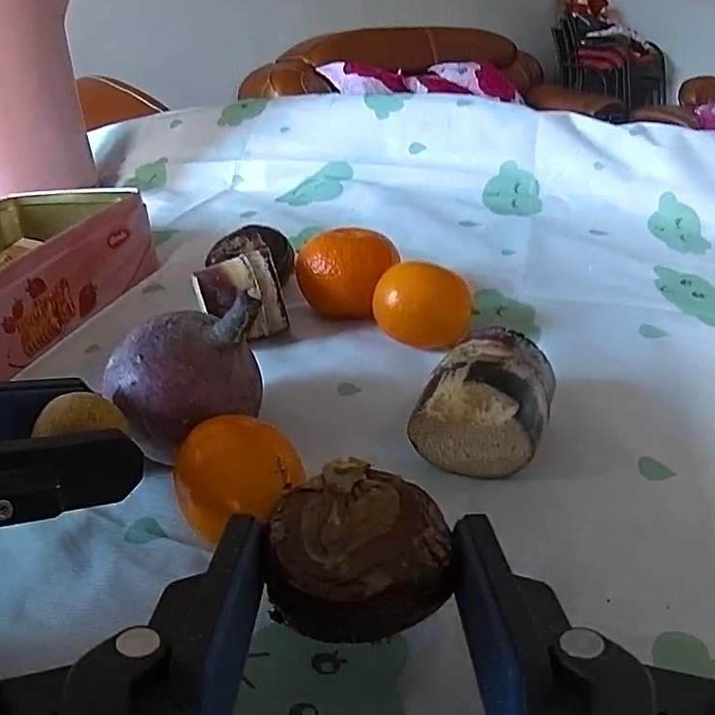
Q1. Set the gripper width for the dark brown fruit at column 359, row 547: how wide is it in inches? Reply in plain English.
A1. Width-wise, the dark brown fruit at column 359, row 547 comes in at 1.5 in.

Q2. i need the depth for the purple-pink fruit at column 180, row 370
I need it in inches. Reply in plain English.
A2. The purple-pink fruit at column 180, row 370 has a depth from the camera of 6.4 in.

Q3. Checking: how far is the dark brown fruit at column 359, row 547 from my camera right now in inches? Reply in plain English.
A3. From the lens, the dark brown fruit at column 359, row 547 is about 4.1 in away.

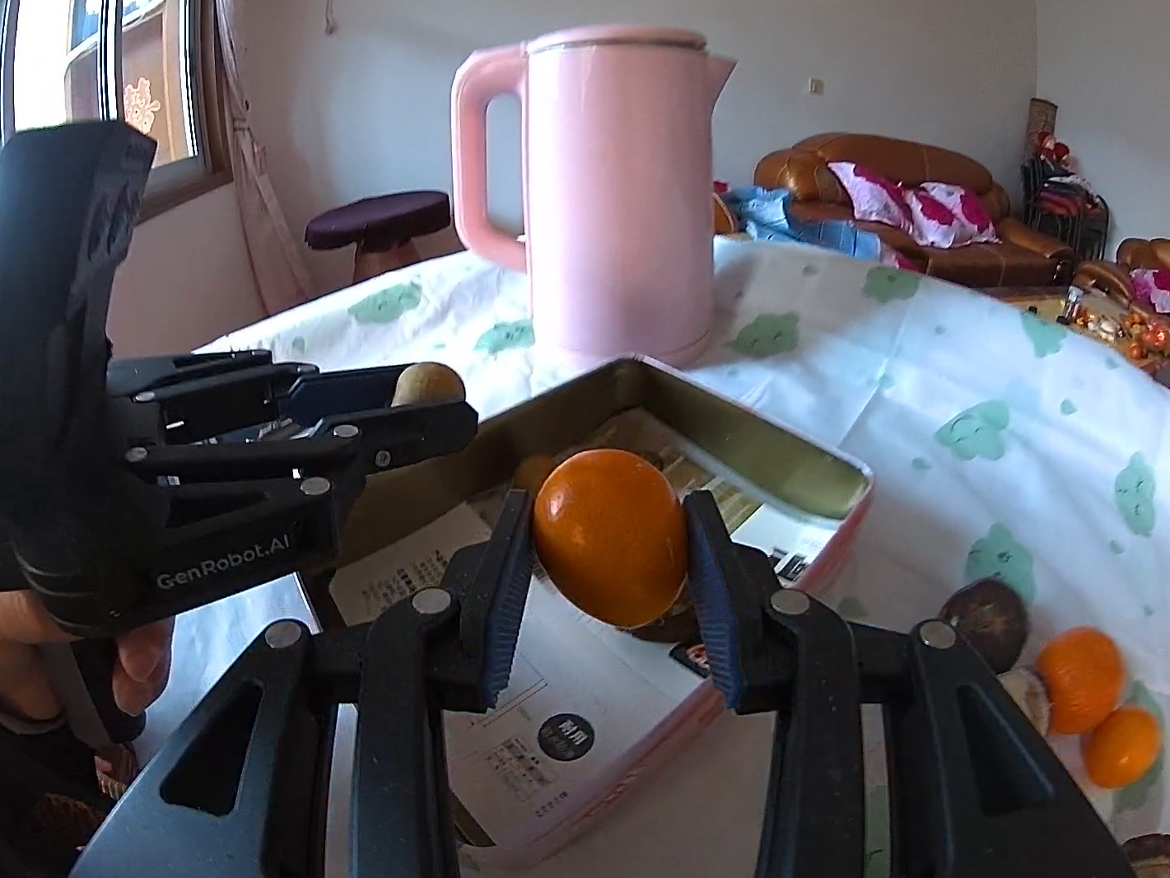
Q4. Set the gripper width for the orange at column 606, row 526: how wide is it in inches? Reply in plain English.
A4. Width-wise, the orange at column 606, row 526 comes in at 1.3 in.

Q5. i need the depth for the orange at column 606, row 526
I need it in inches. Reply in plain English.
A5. The orange at column 606, row 526 has a depth from the camera of 3.9 in.

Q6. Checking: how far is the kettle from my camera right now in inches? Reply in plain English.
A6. From the lens, the kettle is about 12.4 in away.

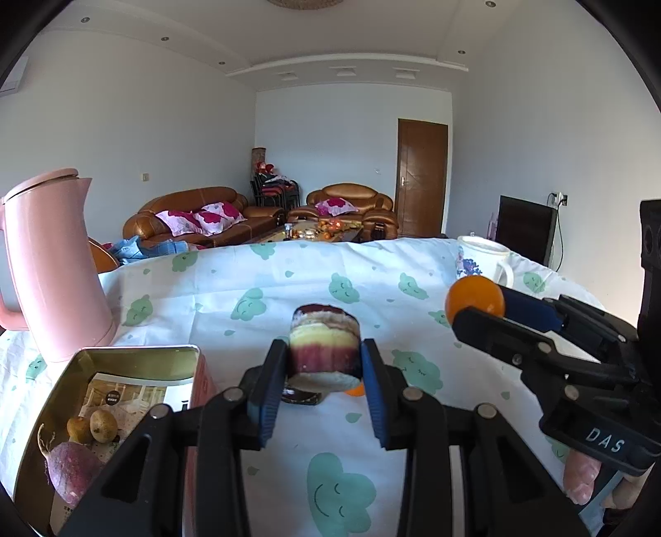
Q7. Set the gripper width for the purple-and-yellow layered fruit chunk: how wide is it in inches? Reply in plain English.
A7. Width-wise, the purple-and-yellow layered fruit chunk comes in at 1.2 in.

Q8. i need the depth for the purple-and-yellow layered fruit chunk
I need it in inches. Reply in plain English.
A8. The purple-and-yellow layered fruit chunk has a depth from the camera of 4.3 in.

